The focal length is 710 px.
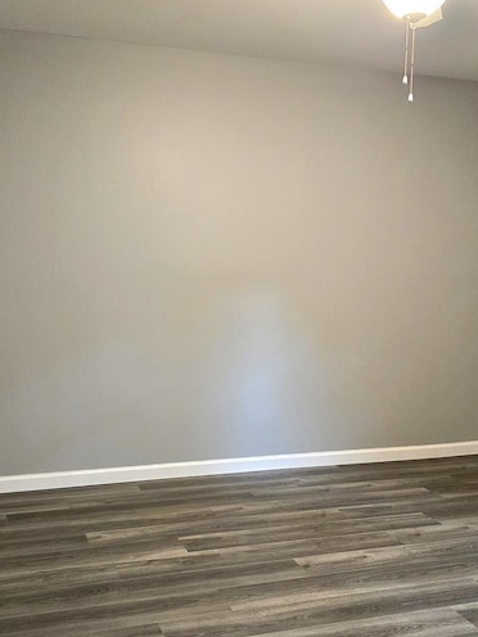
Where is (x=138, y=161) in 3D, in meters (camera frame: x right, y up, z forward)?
(-0.60, 0.92, 4.26)

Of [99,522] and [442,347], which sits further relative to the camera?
[442,347]

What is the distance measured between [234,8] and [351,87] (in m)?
1.30

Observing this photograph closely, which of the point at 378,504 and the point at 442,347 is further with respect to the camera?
the point at 442,347

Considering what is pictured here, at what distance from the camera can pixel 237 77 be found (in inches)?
174

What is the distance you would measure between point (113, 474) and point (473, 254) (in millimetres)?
2893

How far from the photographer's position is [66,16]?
147 inches

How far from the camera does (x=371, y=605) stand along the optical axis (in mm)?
2801

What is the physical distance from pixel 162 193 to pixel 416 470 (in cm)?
246

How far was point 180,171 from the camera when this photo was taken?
434cm

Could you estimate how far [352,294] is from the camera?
4.78 metres

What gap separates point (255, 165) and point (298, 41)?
2.45 feet

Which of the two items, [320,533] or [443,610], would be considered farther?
[320,533]

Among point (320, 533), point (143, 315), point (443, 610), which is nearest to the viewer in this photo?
point (443, 610)

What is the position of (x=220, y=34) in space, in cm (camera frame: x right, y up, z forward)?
(-10, 154, 400)

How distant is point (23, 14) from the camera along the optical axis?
3716 mm

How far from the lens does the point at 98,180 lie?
13.7 feet

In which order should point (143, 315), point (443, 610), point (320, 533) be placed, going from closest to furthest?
1. point (443, 610)
2. point (320, 533)
3. point (143, 315)

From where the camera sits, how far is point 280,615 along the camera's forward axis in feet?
8.85

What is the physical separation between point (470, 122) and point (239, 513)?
3.09 metres

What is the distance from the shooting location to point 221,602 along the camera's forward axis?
2791 mm

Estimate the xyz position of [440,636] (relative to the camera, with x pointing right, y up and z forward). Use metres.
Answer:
(0.74, -1.18, 2.58)

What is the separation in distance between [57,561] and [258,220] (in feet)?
7.87
